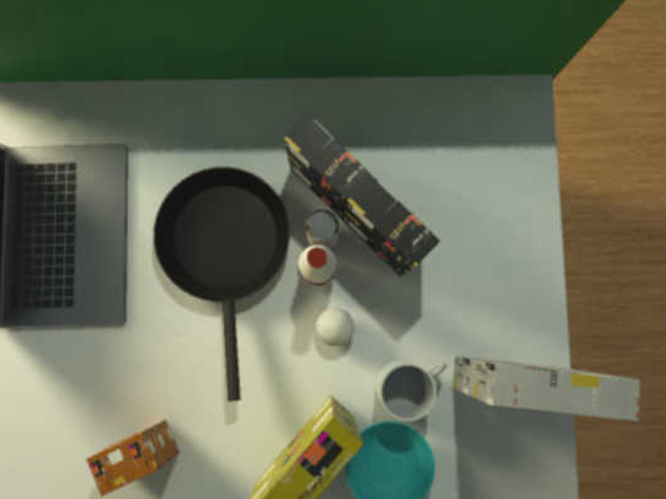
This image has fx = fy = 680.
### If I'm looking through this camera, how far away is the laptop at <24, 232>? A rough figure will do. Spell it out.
One thousand two hundred eleven millimetres

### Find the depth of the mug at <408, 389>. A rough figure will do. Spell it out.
One thousand one hundred ninety-six millimetres

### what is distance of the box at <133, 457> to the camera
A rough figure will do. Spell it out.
One thousand thirty-four millimetres

